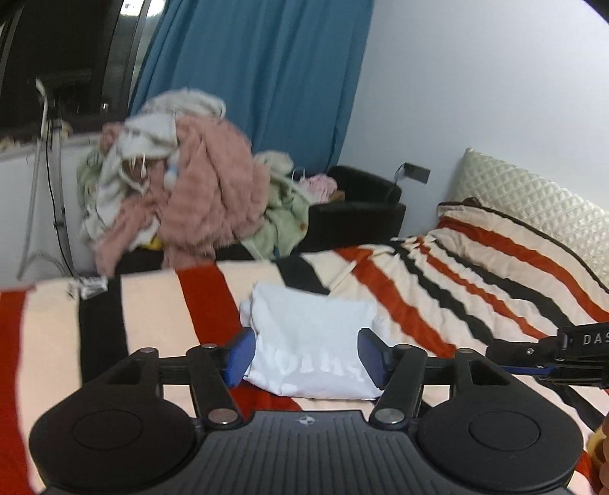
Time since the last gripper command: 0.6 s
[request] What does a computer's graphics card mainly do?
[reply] It processes and produces the images shown on the screen.
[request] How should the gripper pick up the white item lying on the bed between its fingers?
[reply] Close the fingers gently on the white item and lift it slowly, so the bedspread isn't pulled up with it.
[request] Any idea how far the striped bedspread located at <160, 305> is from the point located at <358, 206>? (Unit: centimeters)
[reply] 112.1 centimetres
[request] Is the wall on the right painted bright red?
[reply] No, the wall is a pale, whitish colour.
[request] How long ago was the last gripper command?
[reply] 0.6 seconds ago
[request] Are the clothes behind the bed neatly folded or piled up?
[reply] They are piled up in a messy heap.
